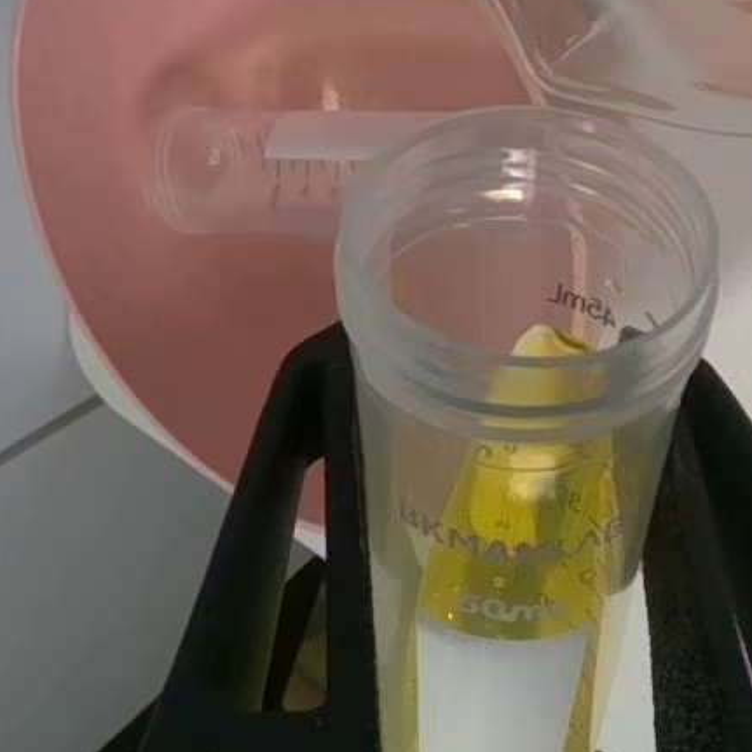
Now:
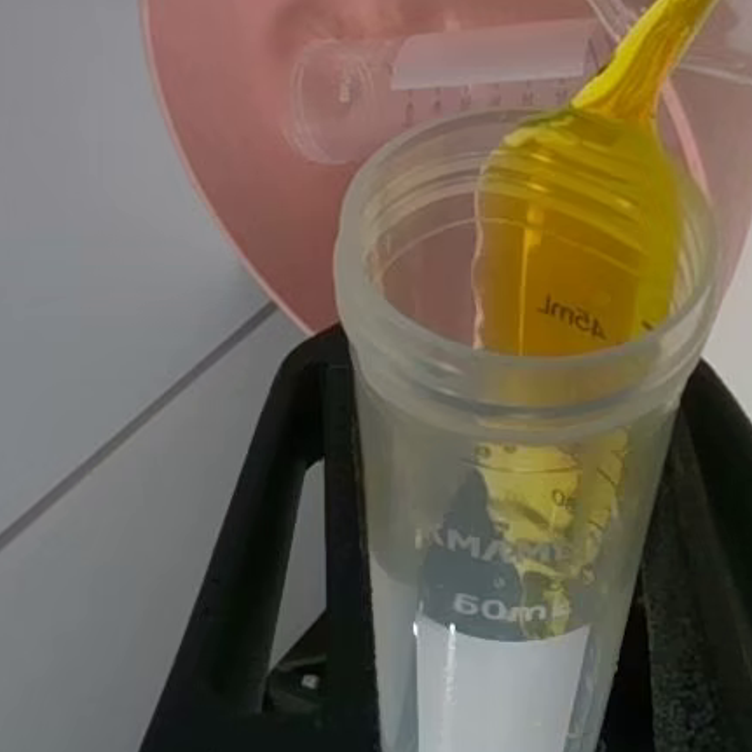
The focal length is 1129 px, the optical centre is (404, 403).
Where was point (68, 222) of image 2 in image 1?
out of view
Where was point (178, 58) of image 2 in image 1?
[45, 96]
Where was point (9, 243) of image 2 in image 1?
out of view
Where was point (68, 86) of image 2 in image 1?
out of view
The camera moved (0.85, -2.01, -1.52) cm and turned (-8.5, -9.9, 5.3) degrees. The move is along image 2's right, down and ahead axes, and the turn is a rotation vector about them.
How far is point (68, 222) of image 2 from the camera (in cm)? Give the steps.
In image 1: out of view, so can't triangulate
Depth ≈ 36.2 cm
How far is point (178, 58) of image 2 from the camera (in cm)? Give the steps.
In image 1: (45, 96)
Lens distortion: small
With the camera's turn undone = (45, 96) rotated by (8.5, 9.9, -5.3) degrees = (204, -49)
Disparity in y = -49 - 58 = -107 px
Pixels from centre = -49 - 403 = -452 px
Depth = (focal length · move down - pixels from centre · move ahead) / disparity = (1129 · (-2.01) - (-452) · (-1.52)) / (-107) = (-2269.29 - 687.04) / (-107) = -2956.33 / (-107) = 27.6 cm
